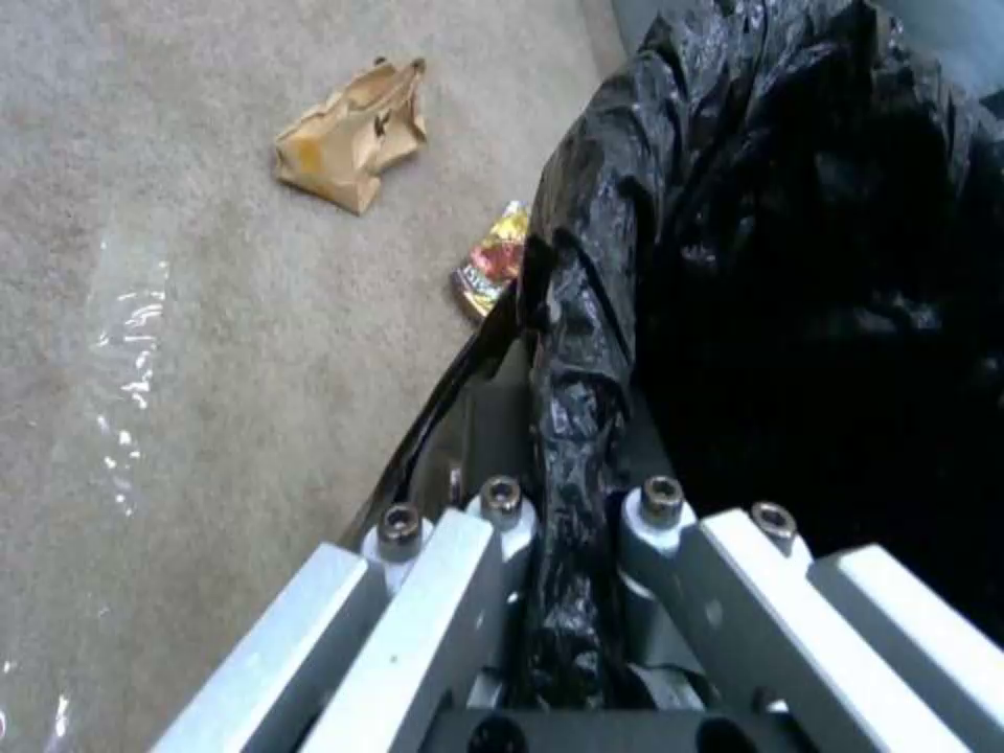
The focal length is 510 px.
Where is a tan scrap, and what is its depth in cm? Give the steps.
Pixel: (351, 135)
Edges: (305, 191), (422, 59)
Size in pixels = √((422 − 305)² + (191 − 59)²) = 176 px
Actual size ≈ 17.5 cm
Distance = focal length × actual size ÷ size in pixels = 510 × 17.5 ÷ 176 = 50.7 cm
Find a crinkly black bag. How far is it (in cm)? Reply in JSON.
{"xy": [796, 261], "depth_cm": 18.3}
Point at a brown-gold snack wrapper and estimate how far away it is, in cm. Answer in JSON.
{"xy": [491, 261], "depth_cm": 57.9}
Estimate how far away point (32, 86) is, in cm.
38.1
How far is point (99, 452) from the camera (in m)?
0.319
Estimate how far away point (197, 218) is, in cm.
41.5
